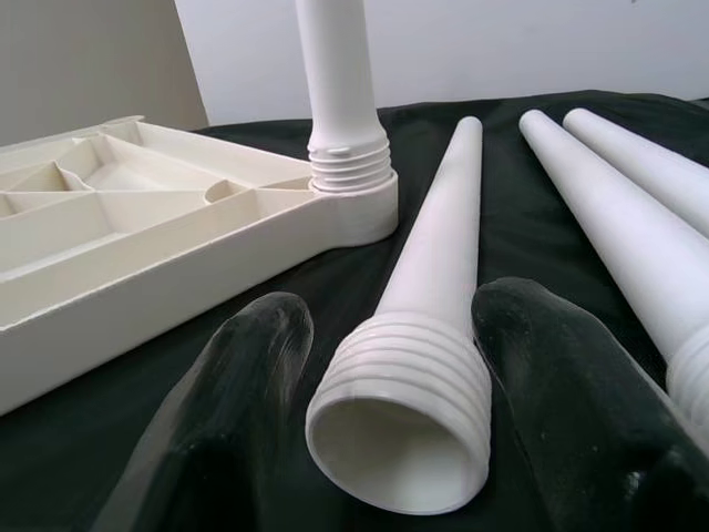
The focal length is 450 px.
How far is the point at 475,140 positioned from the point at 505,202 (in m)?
0.096

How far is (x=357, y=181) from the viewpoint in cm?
25.0

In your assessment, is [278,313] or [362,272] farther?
[362,272]

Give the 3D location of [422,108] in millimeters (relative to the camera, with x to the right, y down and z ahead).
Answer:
(82, -183, 535)

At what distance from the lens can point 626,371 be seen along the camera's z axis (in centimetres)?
6.1

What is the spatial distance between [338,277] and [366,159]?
68 mm

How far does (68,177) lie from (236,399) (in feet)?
1.297

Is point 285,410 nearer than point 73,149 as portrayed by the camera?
Yes

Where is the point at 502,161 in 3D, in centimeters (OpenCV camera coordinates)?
(12.1, -8.2, 36.6)

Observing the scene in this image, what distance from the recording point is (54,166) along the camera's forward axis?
390mm

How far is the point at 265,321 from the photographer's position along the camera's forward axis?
79 millimetres

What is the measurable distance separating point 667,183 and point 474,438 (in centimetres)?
20.8

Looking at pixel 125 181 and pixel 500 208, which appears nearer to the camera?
pixel 500 208

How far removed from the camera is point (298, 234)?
0.237 metres

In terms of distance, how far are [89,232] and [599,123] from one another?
1.284ft

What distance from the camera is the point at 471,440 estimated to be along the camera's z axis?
99mm

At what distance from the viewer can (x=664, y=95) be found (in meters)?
0.485

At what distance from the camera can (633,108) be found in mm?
455

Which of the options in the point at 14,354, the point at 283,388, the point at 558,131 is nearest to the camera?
the point at 283,388

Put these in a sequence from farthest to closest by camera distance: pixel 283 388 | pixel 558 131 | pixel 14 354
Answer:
pixel 558 131, pixel 14 354, pixel 283 388

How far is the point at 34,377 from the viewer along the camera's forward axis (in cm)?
16.5

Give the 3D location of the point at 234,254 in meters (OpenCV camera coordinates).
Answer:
(-0.057, -0.003, 0.210)

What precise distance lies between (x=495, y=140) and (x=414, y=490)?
0.380 metres
